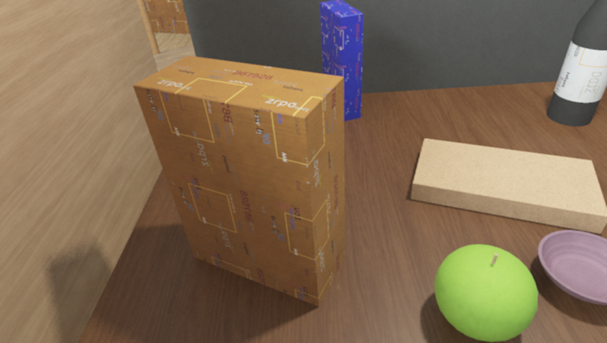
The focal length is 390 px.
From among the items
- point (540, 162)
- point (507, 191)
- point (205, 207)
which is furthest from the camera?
point (540, 162)

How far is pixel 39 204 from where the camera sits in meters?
0.388

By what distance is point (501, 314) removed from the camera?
0.290 m

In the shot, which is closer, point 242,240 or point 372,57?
point 242,240

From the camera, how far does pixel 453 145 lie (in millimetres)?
519

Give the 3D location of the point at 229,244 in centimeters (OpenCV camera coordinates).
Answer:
(-7.2, 7.0, 37.7)

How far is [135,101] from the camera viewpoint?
607 mm

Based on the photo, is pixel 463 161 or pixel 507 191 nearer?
pixel 507 191

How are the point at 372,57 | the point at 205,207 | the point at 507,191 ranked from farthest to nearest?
1. the point at 372,57
2. the point at 507,191
3. the point at 205,207

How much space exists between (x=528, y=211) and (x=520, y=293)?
0.551ft

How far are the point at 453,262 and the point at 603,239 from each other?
0.576ft

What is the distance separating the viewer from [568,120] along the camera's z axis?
1.901 feet

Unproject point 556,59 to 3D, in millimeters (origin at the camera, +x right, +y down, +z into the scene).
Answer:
(518, -229, 800)

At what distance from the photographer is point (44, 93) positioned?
40.3 centimetres

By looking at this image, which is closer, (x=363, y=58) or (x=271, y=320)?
(x=271, y=320)

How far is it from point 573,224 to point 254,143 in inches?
14.26

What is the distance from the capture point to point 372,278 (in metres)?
0.390

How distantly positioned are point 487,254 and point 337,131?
157 millimetres

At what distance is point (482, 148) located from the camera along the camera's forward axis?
508mm

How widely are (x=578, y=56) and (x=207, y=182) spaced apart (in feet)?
1.726

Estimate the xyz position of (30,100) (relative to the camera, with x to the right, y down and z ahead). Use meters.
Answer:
(-0.268, -0.070, 0.384)

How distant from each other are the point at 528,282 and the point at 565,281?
0.100m

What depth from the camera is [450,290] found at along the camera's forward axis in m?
0.311
